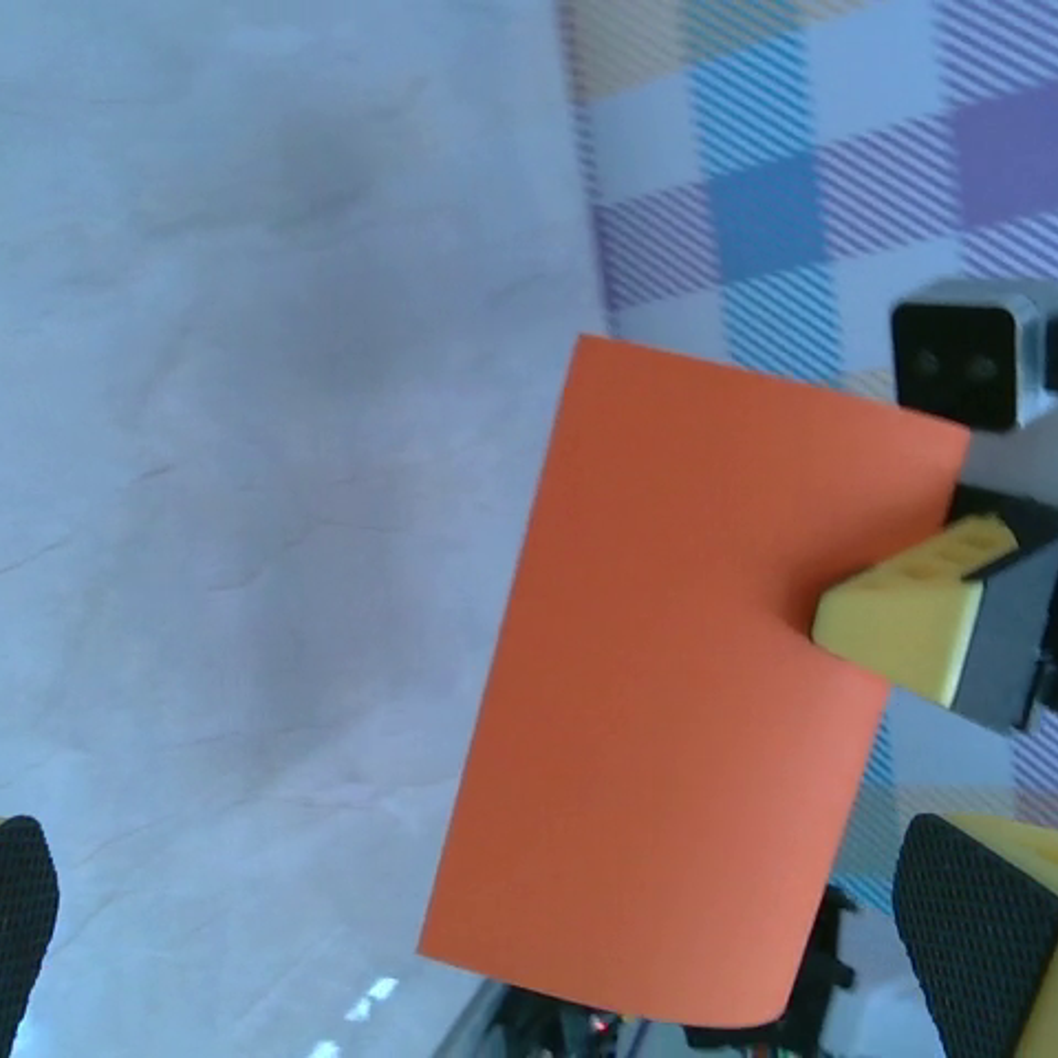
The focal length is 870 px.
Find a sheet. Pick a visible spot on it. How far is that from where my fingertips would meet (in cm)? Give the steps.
Where the fingertips would meet: at (470, 859), depth ≈ 9.3 cm
Sheet: at (686, 706), depth ≈ 23.7 cm
Ahead = object depth - fingertip depth = 23.7 - 9.3 = 14.4 cm
Right of the fingertips ≈ 6.0 cm
Down from the fingertips ≈ 1.3 cm
Straight-line distance = √(ahead² + right² + down²) = √(14.4² + 6.0² + 1.3²) = 15.7 cm
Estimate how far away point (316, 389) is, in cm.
36.0
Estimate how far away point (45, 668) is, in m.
0.241
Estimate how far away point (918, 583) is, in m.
0.226
